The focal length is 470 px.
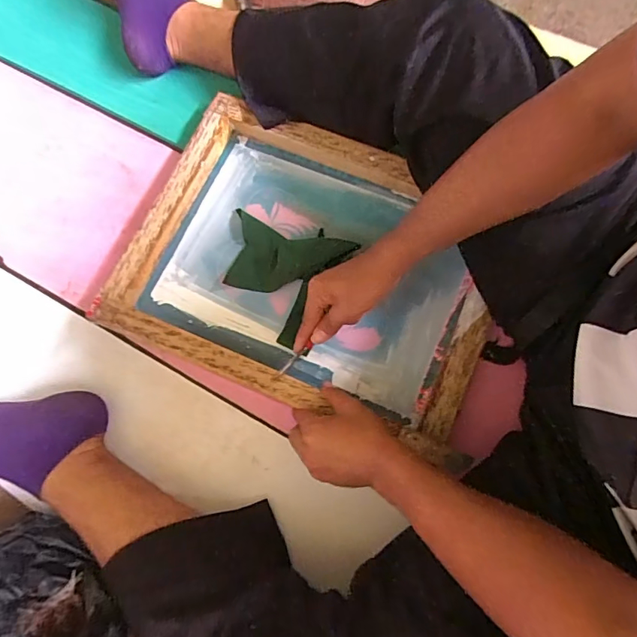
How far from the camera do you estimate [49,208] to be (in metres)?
0.687

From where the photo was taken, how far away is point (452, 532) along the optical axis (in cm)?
40.8

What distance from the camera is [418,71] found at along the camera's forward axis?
1.712ft

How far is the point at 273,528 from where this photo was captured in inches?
21.02

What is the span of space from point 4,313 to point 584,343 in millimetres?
692

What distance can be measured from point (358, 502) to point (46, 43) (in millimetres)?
823

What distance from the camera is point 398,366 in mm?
619

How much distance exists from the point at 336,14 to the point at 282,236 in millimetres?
281

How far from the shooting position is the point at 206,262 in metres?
0.652

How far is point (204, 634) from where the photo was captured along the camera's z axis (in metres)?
0.436

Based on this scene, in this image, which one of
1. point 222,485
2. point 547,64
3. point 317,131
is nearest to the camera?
point 547,64

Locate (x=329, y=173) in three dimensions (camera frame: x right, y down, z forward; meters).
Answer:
(0.016, -0.206, 0.676)

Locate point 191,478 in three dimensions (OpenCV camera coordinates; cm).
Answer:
(-15.8, 19.9, 58.9)

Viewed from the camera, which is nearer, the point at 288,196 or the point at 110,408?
the point at 110,408

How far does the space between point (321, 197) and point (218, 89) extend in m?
0.227

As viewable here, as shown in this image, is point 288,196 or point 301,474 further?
point 288,196

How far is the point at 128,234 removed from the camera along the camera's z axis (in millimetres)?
667

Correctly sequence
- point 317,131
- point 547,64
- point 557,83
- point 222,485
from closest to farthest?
point 557,83, point 547,64, point 222,485, point 317,131

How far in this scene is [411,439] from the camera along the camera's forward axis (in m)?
0.548

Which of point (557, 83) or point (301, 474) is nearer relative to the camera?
point (557, 83)

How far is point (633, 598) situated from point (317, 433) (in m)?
0.290

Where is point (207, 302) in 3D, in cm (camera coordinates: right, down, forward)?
(-15.0, -2.2, 64.0)

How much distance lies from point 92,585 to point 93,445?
0.152 meters
